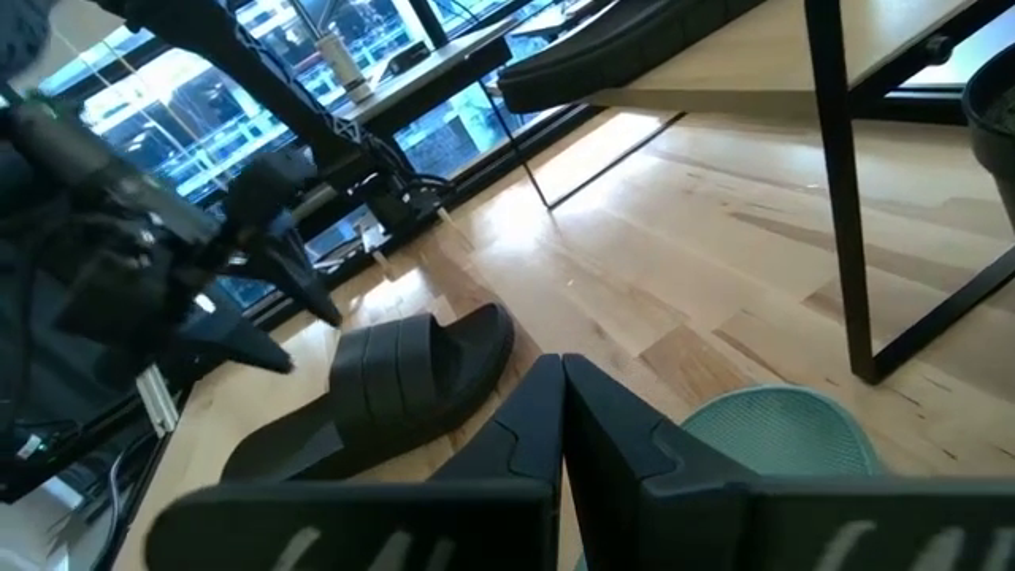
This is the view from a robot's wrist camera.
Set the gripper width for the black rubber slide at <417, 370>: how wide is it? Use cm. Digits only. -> 9.3
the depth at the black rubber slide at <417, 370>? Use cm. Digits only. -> 35.3
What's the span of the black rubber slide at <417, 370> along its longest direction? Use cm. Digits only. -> 24.7
